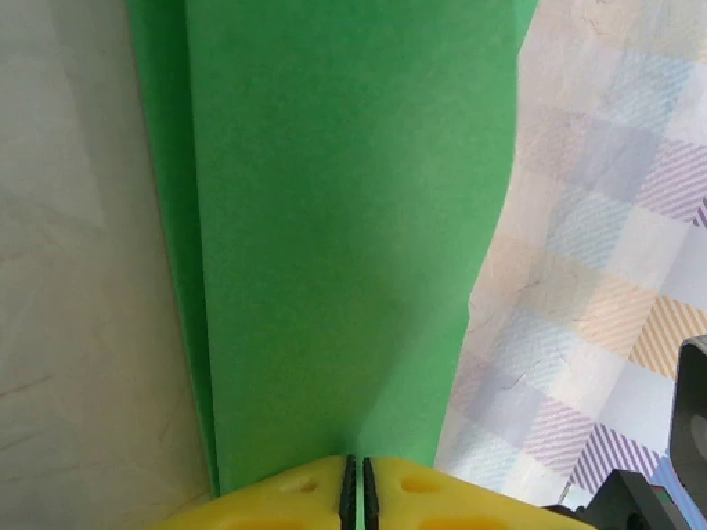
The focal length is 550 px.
**Which of these is closer to the viewer: the paper at (336, 195) or the spot at pixel (484, 450)?**
The paper at (336, 195)

**Of the spot at pixel (327, 166) and the spot at pixel (458, 458), which has the smaller depth?**
The spot at pixel (327, 166)

**Depth estimate for the spot at pixel (483, 330), please.**
6.3in

**Estimate the camera's range to the spot at pixel (490, 17).**
3.2in

**I want to know how far the paper at (336, 195) is from the spot at pixel (458, 458).**
6.1in

